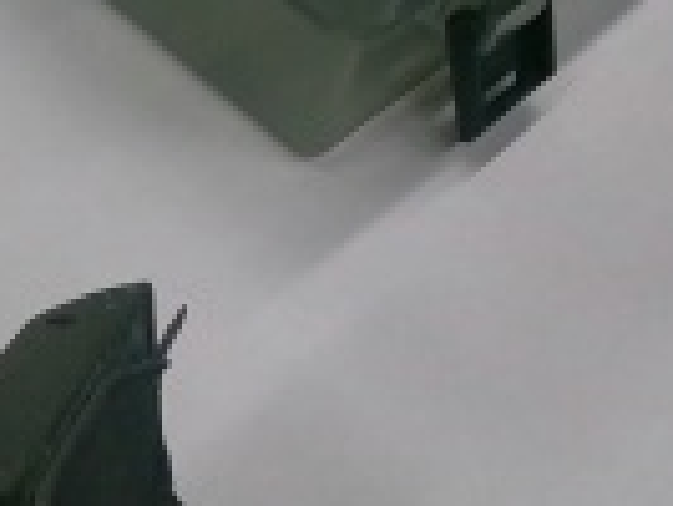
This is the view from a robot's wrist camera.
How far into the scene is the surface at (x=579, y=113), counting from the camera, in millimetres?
224 millimetres or so.

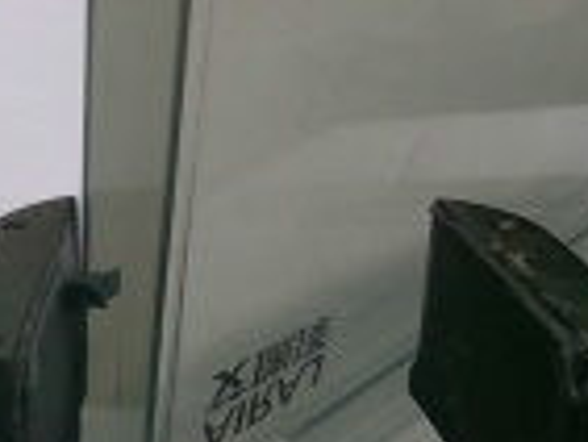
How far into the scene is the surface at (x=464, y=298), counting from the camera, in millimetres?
99 millimetres or so.

